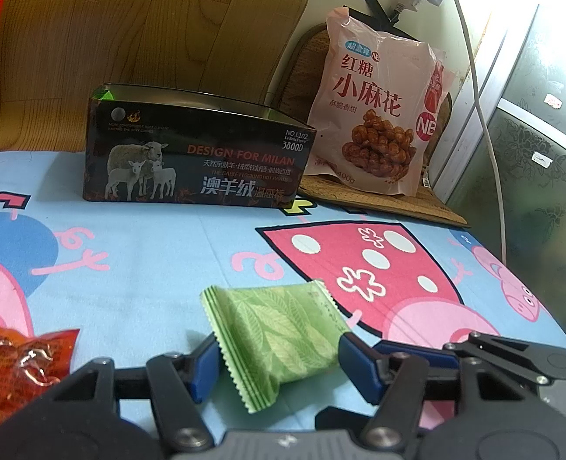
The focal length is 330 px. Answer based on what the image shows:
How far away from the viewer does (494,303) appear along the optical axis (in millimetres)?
301

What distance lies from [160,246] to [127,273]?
0.120ft

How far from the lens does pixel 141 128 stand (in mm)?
222

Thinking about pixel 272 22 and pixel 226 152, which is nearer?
pixel 226 152

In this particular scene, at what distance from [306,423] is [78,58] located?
406 mm

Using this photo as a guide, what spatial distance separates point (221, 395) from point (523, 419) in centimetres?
12.4

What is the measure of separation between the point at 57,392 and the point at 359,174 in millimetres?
415

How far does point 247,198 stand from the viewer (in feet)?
0.983

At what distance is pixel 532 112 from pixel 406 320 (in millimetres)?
525

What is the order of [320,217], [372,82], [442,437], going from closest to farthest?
[442,437], [320,217], [372,82]

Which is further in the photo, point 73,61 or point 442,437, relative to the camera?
point 73,61

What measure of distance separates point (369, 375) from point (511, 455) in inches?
2.50

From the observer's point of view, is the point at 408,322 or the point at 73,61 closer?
the point at 408,322

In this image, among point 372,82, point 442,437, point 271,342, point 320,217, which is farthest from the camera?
point 372,82

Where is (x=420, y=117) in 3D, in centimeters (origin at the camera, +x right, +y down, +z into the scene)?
(19.1, -16.2, 41.3)

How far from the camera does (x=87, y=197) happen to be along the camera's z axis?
0.753 feet

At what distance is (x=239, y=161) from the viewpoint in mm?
275

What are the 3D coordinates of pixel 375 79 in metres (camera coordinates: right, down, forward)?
(0.118, -0.197, 0.379)

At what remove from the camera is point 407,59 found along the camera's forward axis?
1.254ft

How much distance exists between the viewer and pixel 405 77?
1.279 ft

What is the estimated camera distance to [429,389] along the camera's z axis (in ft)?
0.278

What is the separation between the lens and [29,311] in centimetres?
12.8

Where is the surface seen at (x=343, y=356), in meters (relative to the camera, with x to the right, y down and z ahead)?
(0.026, 0.053, 0.129)
